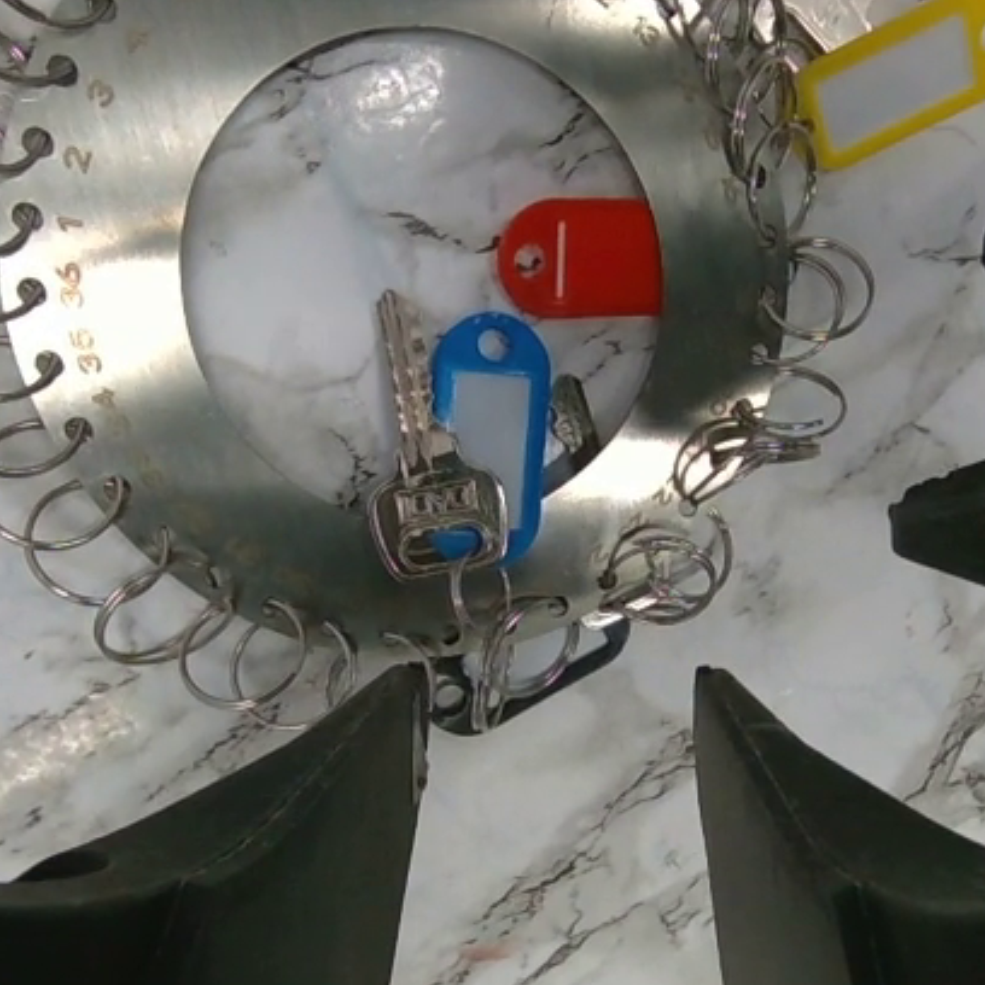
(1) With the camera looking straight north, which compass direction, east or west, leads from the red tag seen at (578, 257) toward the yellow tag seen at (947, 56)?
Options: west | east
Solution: east
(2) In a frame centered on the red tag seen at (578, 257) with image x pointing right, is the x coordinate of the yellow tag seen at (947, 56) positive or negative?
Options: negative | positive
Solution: positive
